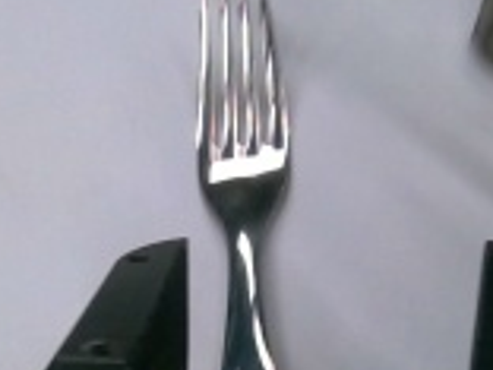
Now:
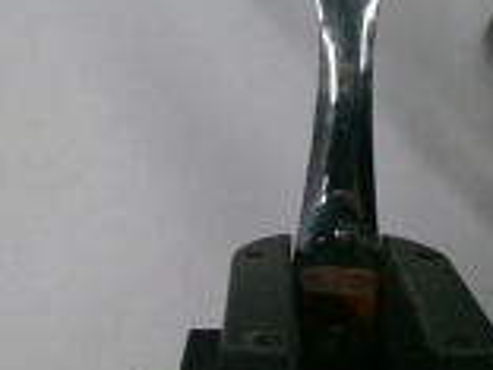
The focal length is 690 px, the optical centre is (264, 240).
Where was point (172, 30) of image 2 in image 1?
[176, 58]
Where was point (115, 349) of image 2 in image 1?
hidden
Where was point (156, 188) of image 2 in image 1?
[169, 197]
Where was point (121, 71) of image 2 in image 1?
[130, 96]
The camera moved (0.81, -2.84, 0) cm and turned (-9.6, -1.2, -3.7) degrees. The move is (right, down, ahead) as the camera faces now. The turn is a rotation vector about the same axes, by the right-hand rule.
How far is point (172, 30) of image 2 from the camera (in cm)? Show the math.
Same point in image 1: (176, 58)
Lens distortion: small
Without the rotation = (176, 58) rotated by (9.6, 1.2, 3.7) degrees = (202, -77)
Parallax in y = -77 - 30 = -107 px
Pixels from centre = -77 - 240 = -317 px
Depth = (focal length * move down - pixels from centre * move ahead) / parallax = (690 * (-2.84) - (-317) * 0) / (-107) = (-1959.6 - 0) / (-107) = -1959.6 / (-107) = 18.3 cm
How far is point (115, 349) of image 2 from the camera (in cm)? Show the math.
Same point in image 1: hidden, so can't triangulate
Depth ~ 16.1 cm
